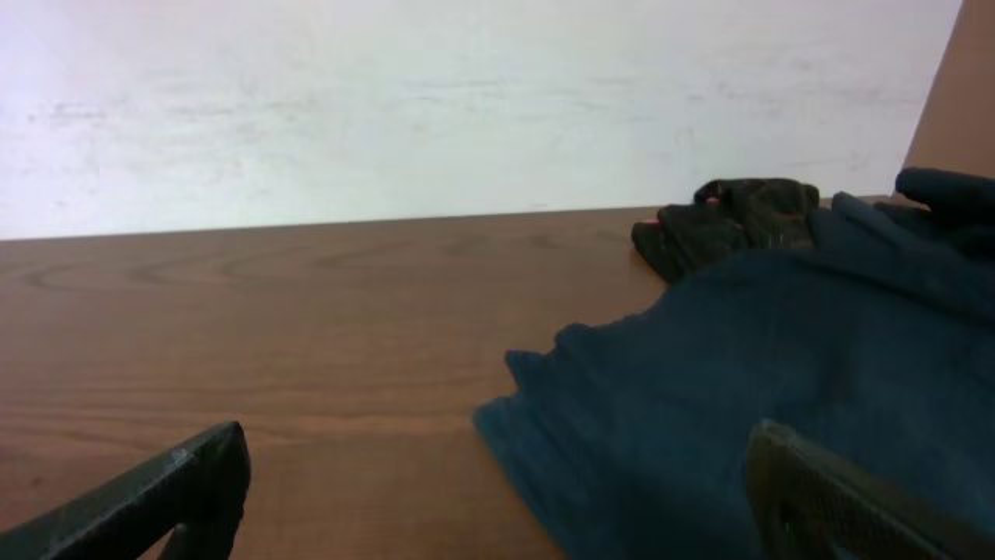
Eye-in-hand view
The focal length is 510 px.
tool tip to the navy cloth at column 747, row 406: 26.5 cm
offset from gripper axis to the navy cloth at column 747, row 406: right 15.3 cm, down 12.7 cm
